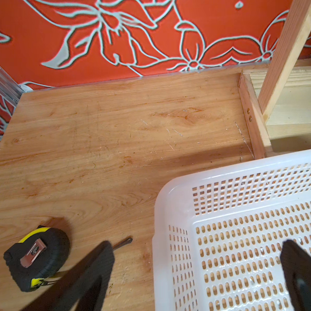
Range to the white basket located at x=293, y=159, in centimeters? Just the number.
20.3
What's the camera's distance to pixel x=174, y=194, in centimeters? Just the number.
23.5
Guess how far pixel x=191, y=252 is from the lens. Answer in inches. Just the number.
10.4
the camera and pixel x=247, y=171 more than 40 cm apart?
no
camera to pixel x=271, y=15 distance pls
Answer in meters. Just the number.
0.382
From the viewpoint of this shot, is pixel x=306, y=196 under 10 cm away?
no
